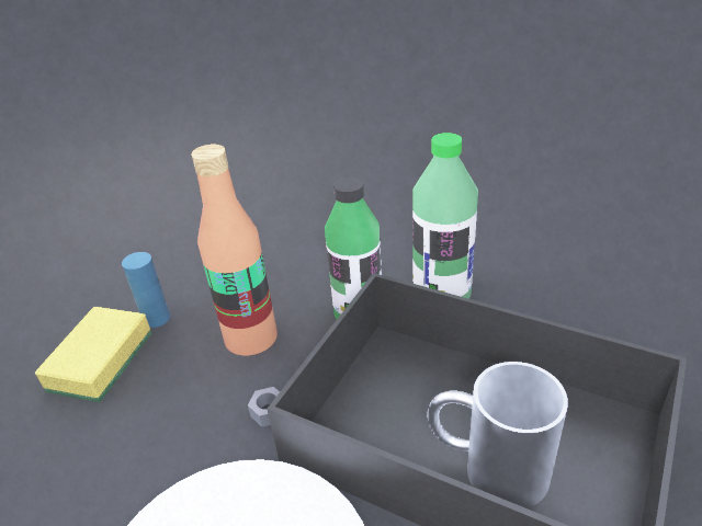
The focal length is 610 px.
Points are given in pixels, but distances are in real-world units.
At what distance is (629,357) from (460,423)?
0.163 metres

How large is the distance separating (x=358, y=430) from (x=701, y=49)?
3.991 feet

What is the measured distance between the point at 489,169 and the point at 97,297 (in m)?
0.602

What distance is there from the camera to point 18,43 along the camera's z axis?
5.577ft

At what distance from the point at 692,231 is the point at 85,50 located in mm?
1497

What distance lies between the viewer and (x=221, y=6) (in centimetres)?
187.9

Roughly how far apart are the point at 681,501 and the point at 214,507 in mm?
386

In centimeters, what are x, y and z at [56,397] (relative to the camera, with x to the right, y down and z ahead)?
(-30.7, 14.0, 63.3)

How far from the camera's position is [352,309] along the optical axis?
60.5 cm

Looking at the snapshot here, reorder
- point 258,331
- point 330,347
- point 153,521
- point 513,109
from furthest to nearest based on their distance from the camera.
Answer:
point 513,109 > point 258,331 > point 330,347 > point 153,521

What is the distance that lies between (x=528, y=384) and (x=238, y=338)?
305 millimetres

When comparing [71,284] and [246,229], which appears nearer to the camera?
[246,229]

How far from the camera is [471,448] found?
49.8 centimetres

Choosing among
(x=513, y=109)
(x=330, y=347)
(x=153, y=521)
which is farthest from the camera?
(x=513, y=109)

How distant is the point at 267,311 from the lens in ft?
2.121

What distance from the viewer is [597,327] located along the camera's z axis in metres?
0.661

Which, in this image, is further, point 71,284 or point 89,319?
point 71,284

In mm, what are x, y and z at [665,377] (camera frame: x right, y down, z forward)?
(278, 101, 535)

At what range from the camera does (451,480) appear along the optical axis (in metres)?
0.442

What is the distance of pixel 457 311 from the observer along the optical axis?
61.0cm

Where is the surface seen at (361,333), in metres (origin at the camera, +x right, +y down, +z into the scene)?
(0.011, 0.075, 0.641)

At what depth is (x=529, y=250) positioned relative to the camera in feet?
2.557

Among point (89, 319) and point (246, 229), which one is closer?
point (246, 229)
